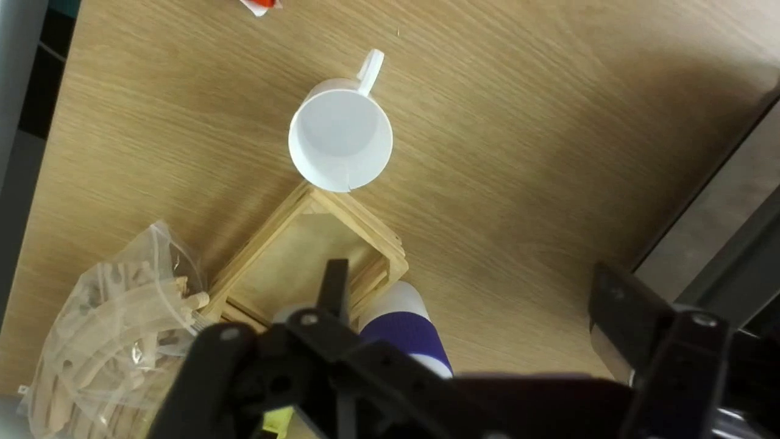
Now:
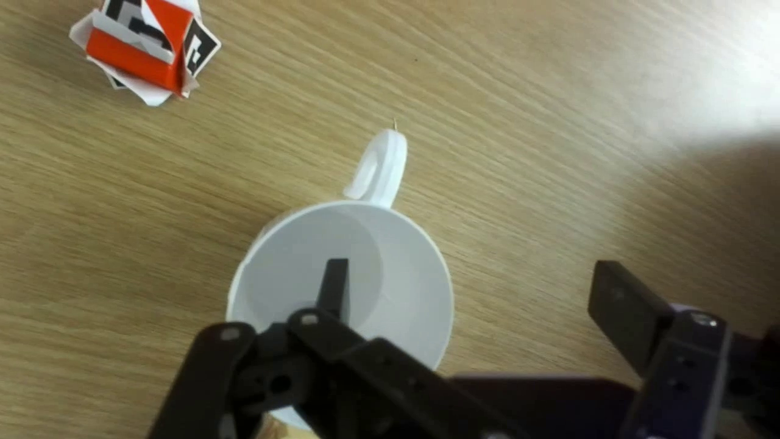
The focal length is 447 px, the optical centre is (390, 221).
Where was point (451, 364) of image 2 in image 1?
[415, 182]
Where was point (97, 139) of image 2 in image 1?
[228, 27]
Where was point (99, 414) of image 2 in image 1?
[228, 173]
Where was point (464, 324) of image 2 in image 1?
[425, 161]
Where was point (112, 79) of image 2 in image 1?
out of view
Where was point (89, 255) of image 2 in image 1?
[224, 91]
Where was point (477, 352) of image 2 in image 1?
[431, 178]
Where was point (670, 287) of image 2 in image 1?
[573, 160]
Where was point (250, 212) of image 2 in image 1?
[306, 77]
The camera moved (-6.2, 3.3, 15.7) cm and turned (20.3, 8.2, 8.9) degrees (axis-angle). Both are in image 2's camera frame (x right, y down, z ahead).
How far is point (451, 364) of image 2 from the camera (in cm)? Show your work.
In image 1: (415, 182)
Lens distortion: small
Without the rotation = (415, 182) rotated by (-20.3, -8.2, -8.9) degrees = (356, 345)
Disparity in x = 356 - 451 = -95 px
Pixels from centre = 356 - 390 = -34 px
Depth = (focal length · move right - pixels from centre · move ahead) / disparity = (447 · (-6.2) - (-34) · 15.7) / (-95) = (-2771.4 - (-533.8)) / (-95) = -2237.6 / (-95) = 23.6 cm
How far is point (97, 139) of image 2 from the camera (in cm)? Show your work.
In image 1: (228, 27)
Lens distortion: small
Without the rotation = (228, 27) rotated by (-20.3, -8.2, -8.9) degrees = (150, 221)
Disparity in y = 221 - 139 = 82 px
Pixels from centre = 221 - 221 = 0 px
Depth = (focal length · move down - pixels from centre · move ahead) / disparity = (447 · 3.3 - 0 · 15.7) / 82 = (1475.1 - 0) / 82 = 1475.1 / 82 = 18.0 cm
